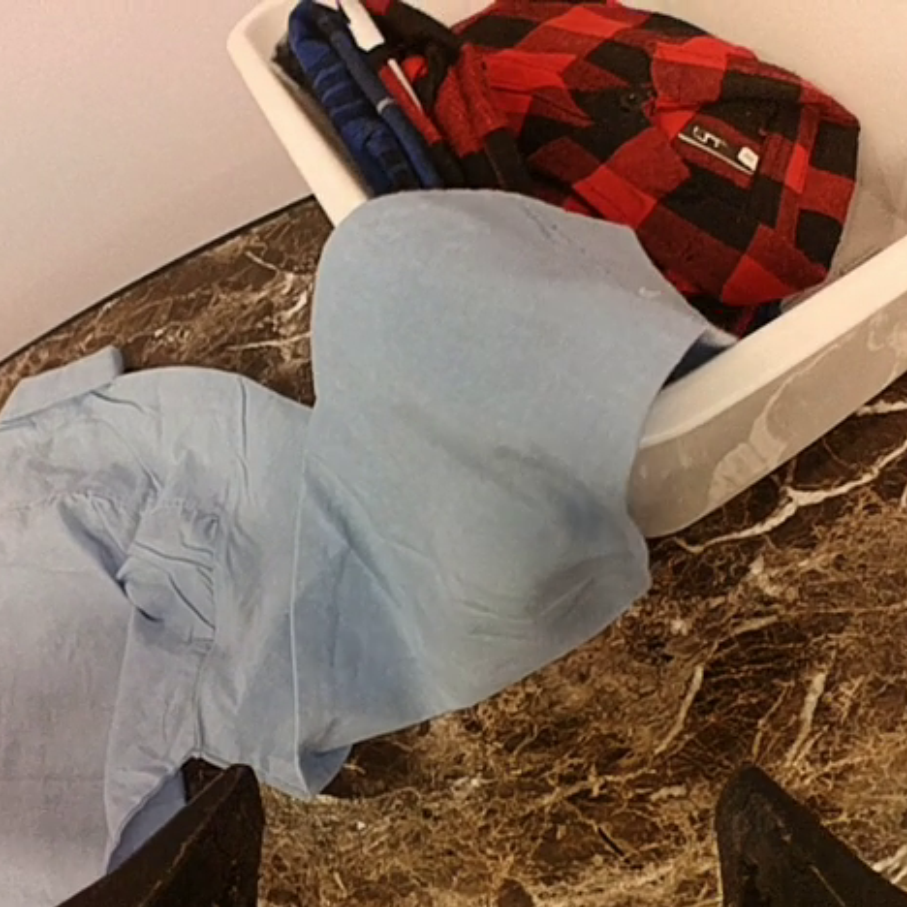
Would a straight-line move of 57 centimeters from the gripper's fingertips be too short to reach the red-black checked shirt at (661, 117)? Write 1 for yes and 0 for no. 0
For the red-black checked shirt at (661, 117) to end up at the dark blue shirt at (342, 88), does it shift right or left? left
